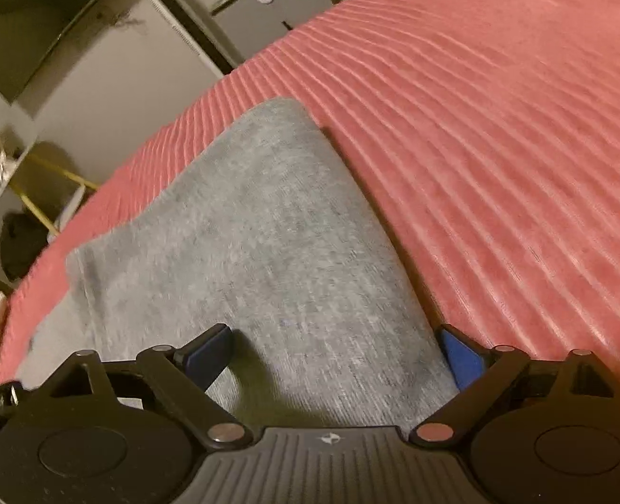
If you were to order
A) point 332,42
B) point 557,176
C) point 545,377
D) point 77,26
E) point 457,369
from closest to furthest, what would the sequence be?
point 545,377 → point 457,369 → point 557,176 → point 332,42 → point 77,26

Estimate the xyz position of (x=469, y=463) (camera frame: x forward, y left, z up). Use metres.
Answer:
(0.048, -0.027, -0.037)

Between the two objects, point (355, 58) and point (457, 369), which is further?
point (355, 58)

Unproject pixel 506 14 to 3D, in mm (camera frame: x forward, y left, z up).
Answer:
(231, -177, 220)

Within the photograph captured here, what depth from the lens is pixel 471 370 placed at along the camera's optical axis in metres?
0.099

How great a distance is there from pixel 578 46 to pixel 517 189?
0.522 feet

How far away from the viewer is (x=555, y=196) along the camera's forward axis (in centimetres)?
14.4

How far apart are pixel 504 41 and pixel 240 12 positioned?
1.300 metres

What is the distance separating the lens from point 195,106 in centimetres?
49.7

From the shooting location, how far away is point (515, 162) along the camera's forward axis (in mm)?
167

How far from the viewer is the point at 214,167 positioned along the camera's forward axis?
0.248m

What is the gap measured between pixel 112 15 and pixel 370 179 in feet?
6.624

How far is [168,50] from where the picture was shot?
1598 millimetres

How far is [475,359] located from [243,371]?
9.7 centimetres

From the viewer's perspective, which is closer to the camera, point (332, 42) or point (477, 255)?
point (477, 255)

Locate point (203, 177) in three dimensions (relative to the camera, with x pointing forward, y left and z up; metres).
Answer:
(0.249, 0.079, 0.055)

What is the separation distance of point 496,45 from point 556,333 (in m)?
0.234

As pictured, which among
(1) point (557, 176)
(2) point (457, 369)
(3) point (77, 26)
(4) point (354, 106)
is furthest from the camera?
(3) point (77, 26)

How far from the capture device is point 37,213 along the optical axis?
1.558 metres

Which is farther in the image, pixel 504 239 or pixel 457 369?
pixel 504 239

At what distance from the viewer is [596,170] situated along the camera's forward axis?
0.135 meters

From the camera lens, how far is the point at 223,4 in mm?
1126

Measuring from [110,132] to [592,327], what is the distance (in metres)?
2.314
